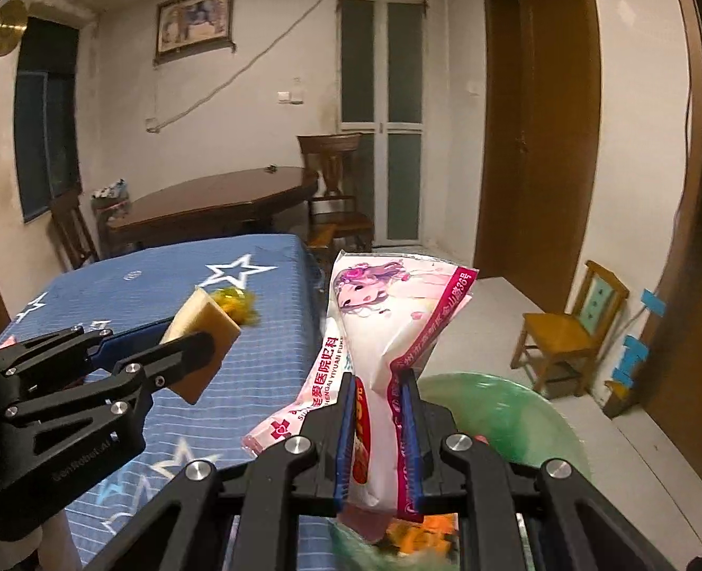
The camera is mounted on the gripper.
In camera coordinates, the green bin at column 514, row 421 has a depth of 30.4cm.
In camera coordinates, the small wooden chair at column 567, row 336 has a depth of 101.8cm.
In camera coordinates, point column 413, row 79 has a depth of 201.8cm.
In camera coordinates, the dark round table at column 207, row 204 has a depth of 114.0cm.
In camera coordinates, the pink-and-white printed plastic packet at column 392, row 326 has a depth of 11.7cm.
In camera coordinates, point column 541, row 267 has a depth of 162.5cm.
